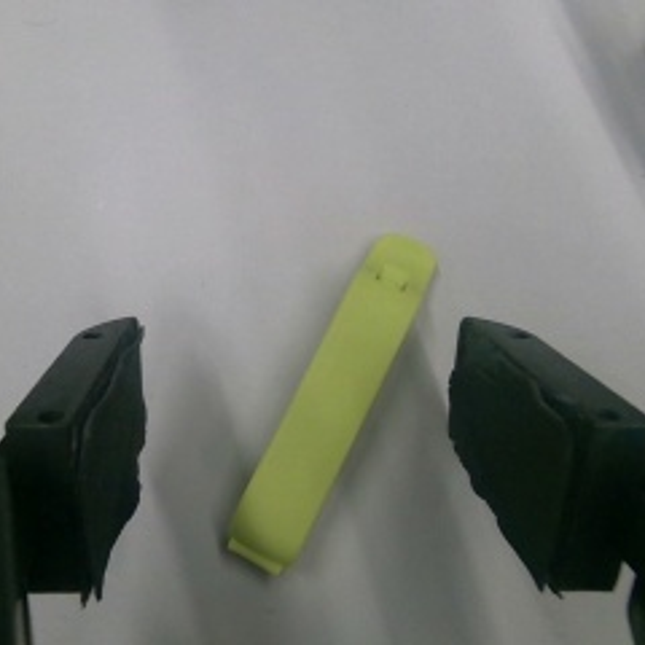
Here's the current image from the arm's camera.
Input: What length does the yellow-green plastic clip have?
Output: 2.7in
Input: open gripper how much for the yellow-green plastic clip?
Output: 0.5in
